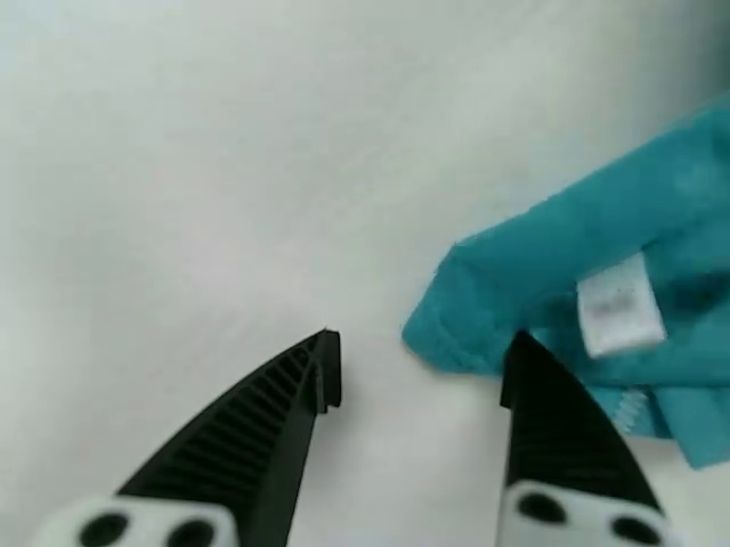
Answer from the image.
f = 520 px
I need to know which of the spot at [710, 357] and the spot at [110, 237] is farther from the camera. spot at [110, 237]
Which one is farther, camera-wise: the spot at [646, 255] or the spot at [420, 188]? spot at [420, 188]
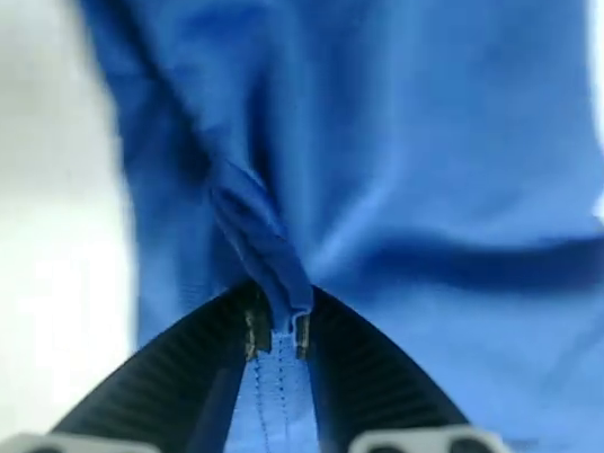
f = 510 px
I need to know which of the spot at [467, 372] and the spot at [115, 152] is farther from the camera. spot at [467, 372]
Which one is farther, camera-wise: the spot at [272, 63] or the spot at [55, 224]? spot at [55, 224]
